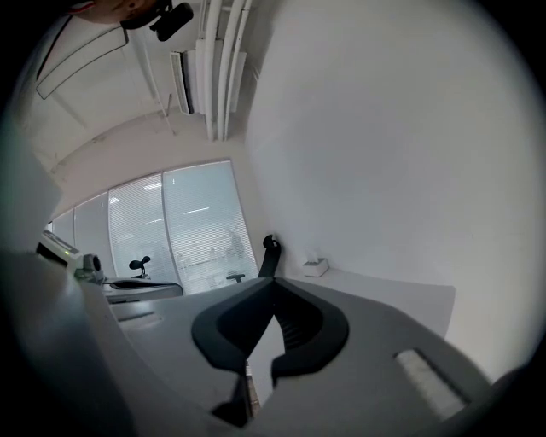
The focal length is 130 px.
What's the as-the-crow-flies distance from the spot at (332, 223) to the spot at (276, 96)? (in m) 1.034 meters
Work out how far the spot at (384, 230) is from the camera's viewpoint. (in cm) 40.0 centimeters
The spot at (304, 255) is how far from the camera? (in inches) 39.5 inches
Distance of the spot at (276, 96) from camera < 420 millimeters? Nope
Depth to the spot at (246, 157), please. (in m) 1.900 meters
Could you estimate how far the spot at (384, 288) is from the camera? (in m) 0.360 meters
